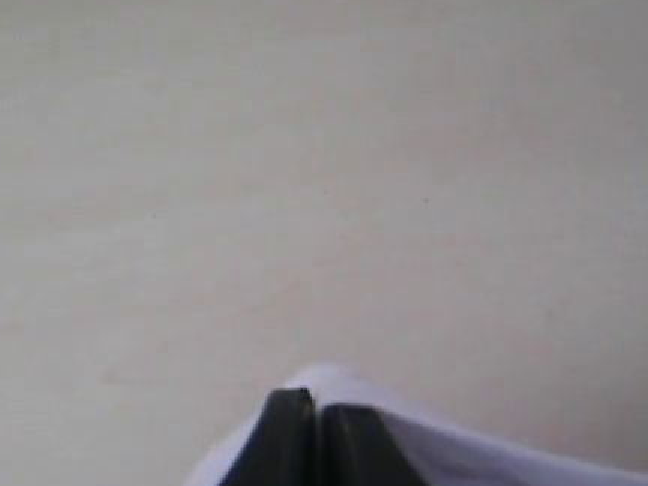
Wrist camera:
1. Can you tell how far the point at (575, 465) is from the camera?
It's 0.181 metres away.
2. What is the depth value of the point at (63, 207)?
About 0.213 metres from the camera.
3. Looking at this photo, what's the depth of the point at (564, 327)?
It's 0.201 metres away.
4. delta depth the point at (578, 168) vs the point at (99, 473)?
Around 0.047 metres deeper.
